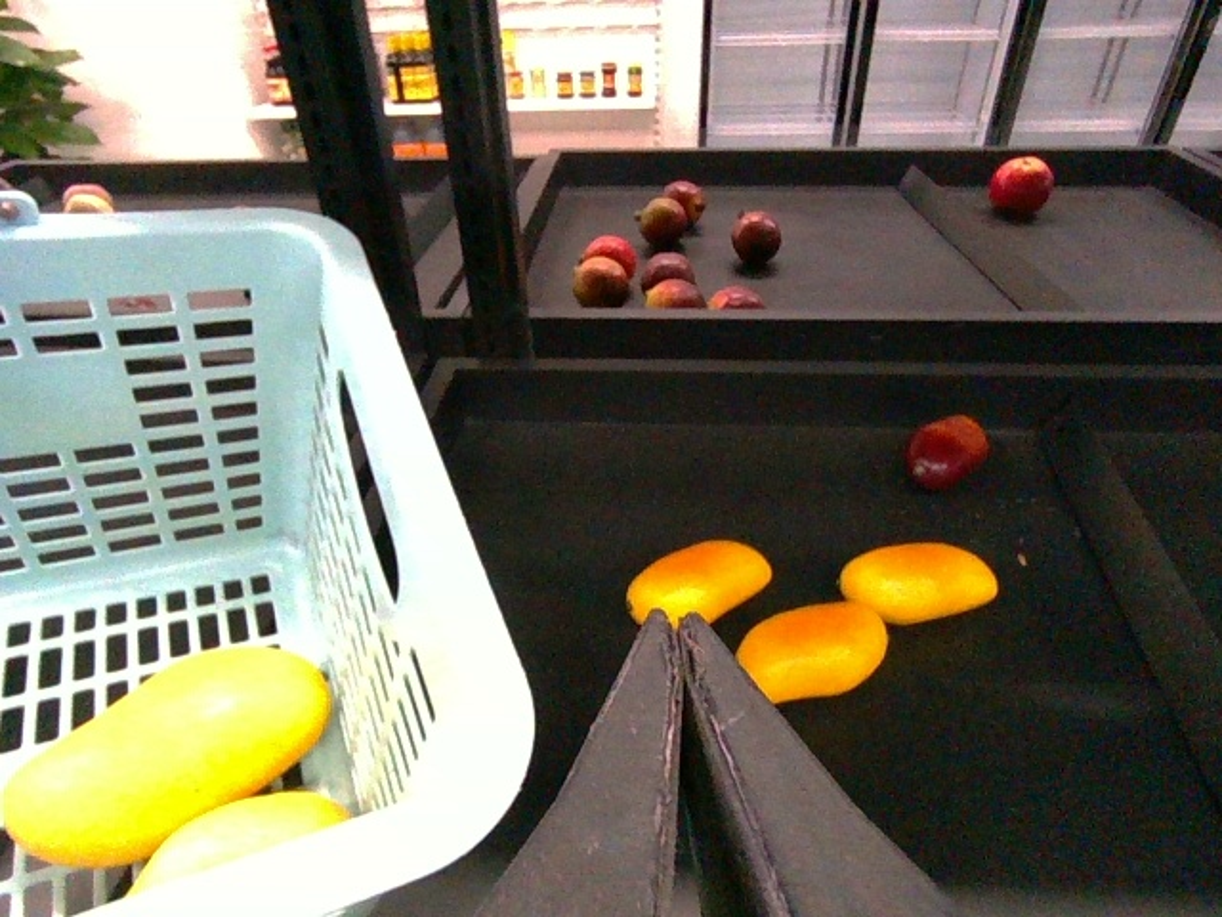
Q: Distance of the red fruit from the lens? Report lengths in mm.
A: ~738 millimetres
Q: width of the red fruit? Report lengths in mm.
A: ~64 millimetres
